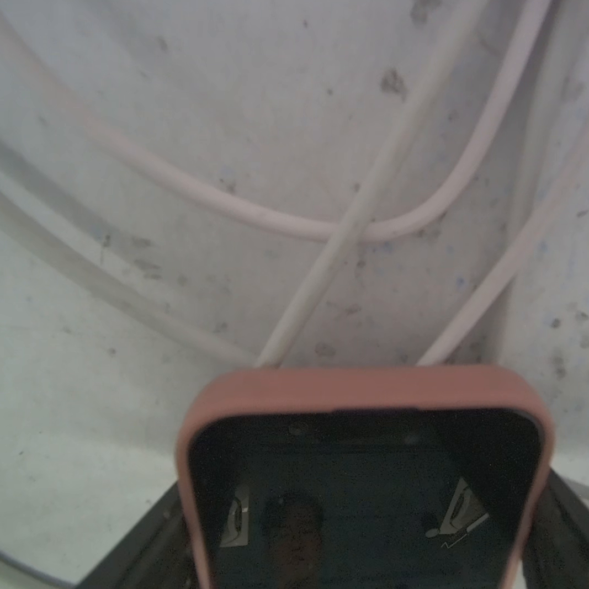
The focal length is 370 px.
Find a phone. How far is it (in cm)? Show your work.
Pixel: (417, 498)
Endpoints: (179, 482), (547, 478)
Size in the image = √((547 − 179)² + (482 − 478)²) = 368 px
Real size ≈ 7.4 cm
Distance = focal length × real size / size in the image = 370 × 7.4 / 368 = 7.4 cm
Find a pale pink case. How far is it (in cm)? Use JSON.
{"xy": [483, 383], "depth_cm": 7.2}
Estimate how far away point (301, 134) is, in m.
0.07
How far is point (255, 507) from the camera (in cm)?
7.7
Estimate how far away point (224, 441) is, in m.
0.07
